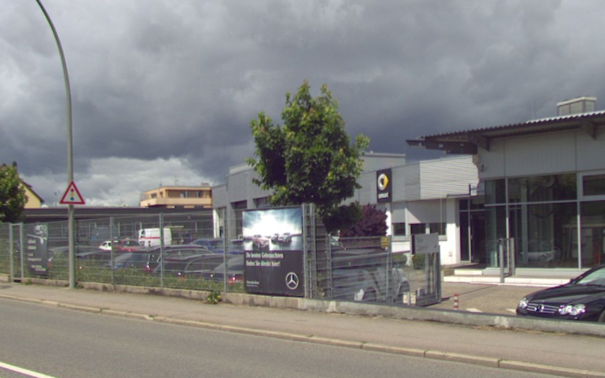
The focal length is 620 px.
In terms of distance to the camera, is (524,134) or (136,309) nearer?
(136,309)

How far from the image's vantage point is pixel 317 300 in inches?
485

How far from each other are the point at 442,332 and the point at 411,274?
21.2 ft

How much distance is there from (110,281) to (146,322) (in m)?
5.98

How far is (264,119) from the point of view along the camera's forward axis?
15.4 metres

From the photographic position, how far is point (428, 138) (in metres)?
22.8

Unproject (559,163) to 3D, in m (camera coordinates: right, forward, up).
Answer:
(8.60, 21.27, 0.80)

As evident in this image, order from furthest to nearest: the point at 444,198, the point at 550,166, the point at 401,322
the point at 444,198
the point at 550,166
the point at 401,322

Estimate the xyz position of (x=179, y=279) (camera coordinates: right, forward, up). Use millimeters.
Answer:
(-3235, 16268, -2312)

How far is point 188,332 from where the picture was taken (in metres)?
10.7

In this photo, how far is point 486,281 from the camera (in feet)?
71.2

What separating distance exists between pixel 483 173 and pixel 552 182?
4.87 meters

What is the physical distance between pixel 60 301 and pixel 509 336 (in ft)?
37.4

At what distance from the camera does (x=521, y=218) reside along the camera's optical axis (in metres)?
26.0

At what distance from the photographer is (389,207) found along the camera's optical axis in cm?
3147

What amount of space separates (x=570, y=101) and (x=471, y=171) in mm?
4717

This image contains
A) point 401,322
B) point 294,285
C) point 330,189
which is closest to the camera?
point 401,322

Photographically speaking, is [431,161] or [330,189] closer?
[330,189]

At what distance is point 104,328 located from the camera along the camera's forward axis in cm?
1123

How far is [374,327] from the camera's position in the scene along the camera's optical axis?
10304 millimetres

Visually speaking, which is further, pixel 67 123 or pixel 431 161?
pixel 431 161

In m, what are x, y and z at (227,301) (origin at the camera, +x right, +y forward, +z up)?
(-1.69, 14.00, -2.49)

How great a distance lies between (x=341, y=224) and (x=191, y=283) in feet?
13.2
